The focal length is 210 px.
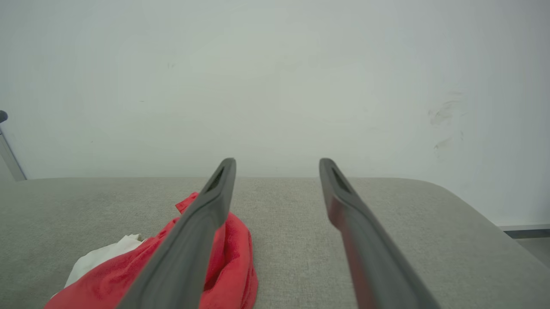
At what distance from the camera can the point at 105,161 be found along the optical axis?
0.665 meters

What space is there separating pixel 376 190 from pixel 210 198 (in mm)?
403

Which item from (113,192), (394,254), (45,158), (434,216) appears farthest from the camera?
(45,158)

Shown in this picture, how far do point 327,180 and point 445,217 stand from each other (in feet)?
1.212

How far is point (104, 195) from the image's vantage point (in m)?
0.412

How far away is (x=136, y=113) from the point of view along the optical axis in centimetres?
60.2

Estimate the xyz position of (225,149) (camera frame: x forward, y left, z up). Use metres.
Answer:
(0.626, 0.145, 0.009)

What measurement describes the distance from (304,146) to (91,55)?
0.638 metres

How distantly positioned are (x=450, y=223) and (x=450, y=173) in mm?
391

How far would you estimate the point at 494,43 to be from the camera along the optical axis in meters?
0.490

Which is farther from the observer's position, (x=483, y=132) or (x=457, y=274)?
(x=483, y=132)

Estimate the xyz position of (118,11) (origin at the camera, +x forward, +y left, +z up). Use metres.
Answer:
(0.508, 0.393, 0.358)

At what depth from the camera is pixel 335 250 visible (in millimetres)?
271

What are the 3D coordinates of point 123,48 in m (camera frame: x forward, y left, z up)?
(0.539, 0.399, 0.277)

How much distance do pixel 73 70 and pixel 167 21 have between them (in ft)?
1.041

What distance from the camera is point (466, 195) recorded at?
2.098 feet

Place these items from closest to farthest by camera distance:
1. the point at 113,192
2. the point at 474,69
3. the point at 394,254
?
the point at 394,254
the point at 113,192
the point at 474,69

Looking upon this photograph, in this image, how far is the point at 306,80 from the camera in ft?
1.793

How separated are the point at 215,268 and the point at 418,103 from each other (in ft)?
2.014

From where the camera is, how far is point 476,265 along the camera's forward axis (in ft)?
0.822

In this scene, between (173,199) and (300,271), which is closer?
(300,271)

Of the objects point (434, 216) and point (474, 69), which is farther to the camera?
point (474, 69)

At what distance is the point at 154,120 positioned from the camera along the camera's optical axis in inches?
23.87
